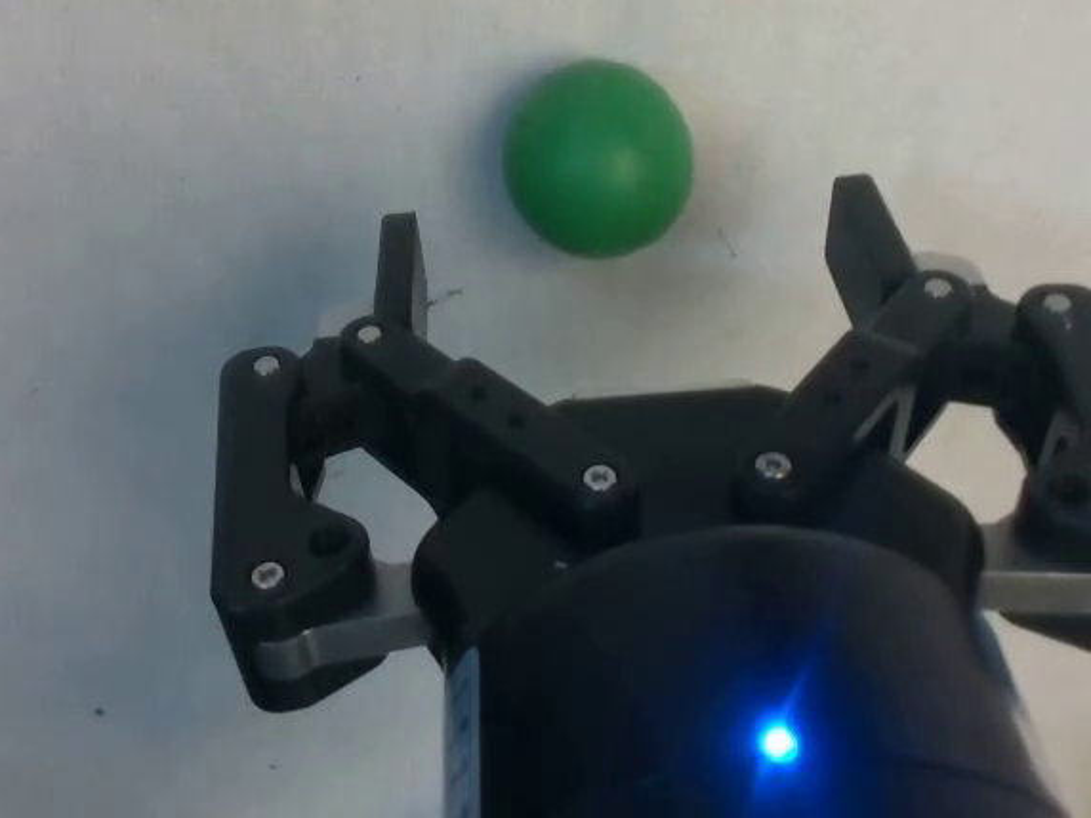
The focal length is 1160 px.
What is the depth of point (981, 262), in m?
0.31
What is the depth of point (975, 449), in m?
0.35
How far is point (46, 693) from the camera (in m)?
0.42
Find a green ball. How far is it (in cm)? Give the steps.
Location: (597, 155)
Endpoints: (597, 61), (597, 256)
Size in the image = 256 − 61 = 195 px
True size ≈ 4.3 cm
Depth = focal length × true size ÷ size in the image = 1160 × 4.3 ÷ 195 = 25.6 cm
